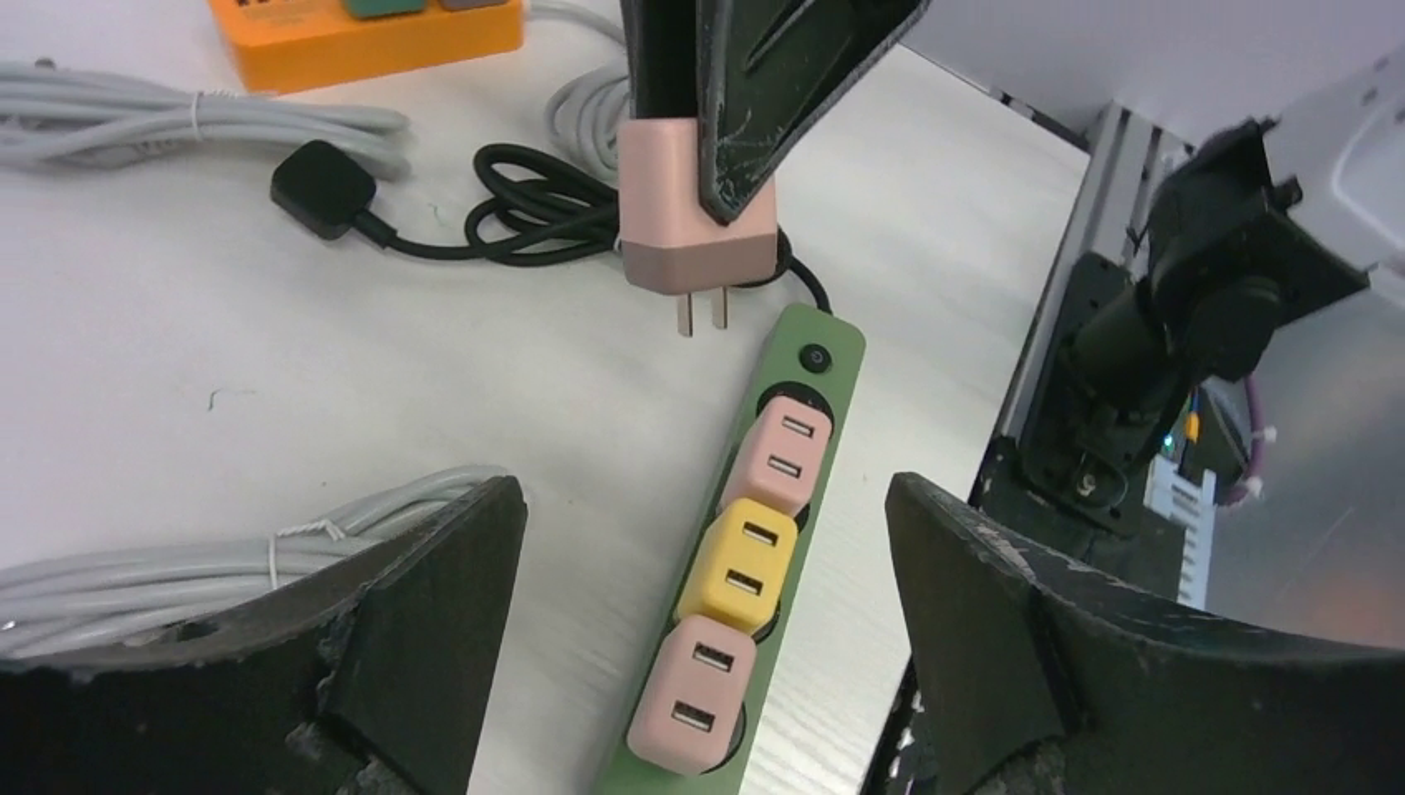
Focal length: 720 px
(1) Does the yellow plug at (734, 583) fit in 5 cm of space side to side?
Solution: yes
(2) Distance from the yellow plug at (734, 583) to the pink USB plug at (772, 479)?
Solution: 4.0 cm
(3) longest dimension the yellow plug at (734, 583)
Solution: 4.1 cm
